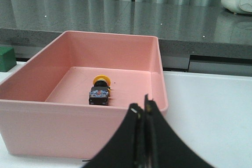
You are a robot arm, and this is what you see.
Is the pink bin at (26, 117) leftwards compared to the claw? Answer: yes
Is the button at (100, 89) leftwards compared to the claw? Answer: yes
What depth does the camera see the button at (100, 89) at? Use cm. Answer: 43.8 cm
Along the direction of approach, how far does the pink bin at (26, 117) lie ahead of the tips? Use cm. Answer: 14.3 cm
